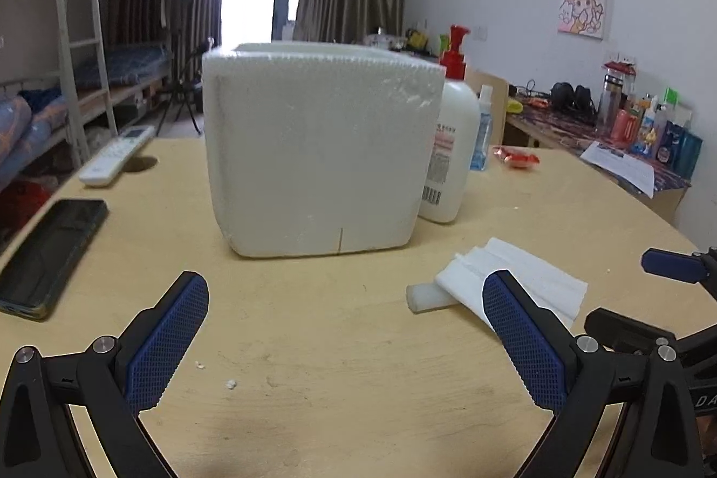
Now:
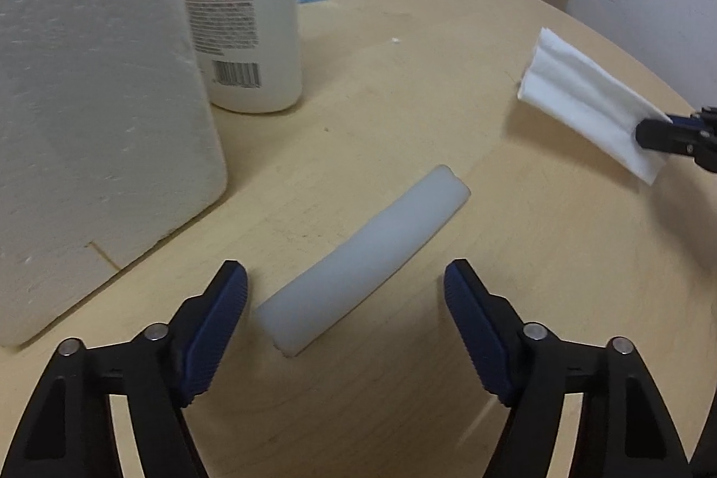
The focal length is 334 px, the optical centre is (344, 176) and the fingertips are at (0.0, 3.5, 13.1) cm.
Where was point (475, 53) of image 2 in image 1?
[564, 229]
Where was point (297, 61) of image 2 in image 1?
[459, 200]
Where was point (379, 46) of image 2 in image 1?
[505, 208]
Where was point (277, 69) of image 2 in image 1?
[449, 199]
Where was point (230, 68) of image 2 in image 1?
[427, 190]
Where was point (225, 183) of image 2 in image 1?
[407, 241]
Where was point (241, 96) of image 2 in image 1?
[426, 207]
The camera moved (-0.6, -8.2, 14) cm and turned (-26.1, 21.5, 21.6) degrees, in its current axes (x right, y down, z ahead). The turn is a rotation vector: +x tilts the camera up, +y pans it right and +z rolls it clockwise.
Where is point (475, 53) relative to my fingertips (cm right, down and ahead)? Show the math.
Match in image 1: (564, 229)
Lens distortion: too large to triangulate
Depth by eye: about 25.2 cm
Right of the camera: about 11.0 cm
Down from the camera: about -10.4 cm
From the fingertips = (right, down, depth) - fingertips = (11.0, -10.4, 25.2) - (0.0, 3.5, 13.1) = (11.0, -13.9, 12.1) cm
Between the fingers? no
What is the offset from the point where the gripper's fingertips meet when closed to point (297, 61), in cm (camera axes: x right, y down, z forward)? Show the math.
Match in image 1: (459, 200)
Lens distortion: too large to triangulate
Depth by eye: about 17.6 cm
Right of the camera: about -2.6 cm
Down from the camera: about -6.4 cm
From the fingertips = (right, down, depth) - fingertips = (-2.6, -6.4, 17.6) - (0.0, 3.5, 13.1) = (-2.6, -9.9, 4.5) cm
Between the fingers? no
